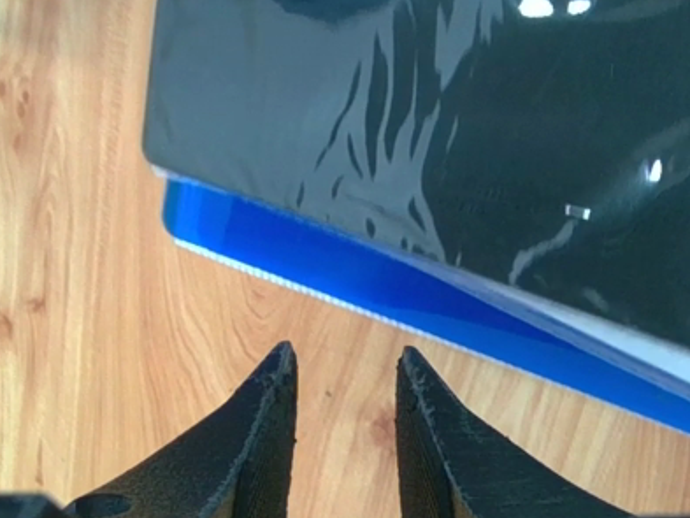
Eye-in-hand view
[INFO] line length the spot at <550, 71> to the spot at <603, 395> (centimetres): 9
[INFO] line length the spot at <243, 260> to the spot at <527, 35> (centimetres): 11
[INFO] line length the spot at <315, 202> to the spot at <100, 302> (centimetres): 10
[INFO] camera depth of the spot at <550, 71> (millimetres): 185
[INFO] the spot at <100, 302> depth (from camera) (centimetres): 27
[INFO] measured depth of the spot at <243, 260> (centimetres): 24
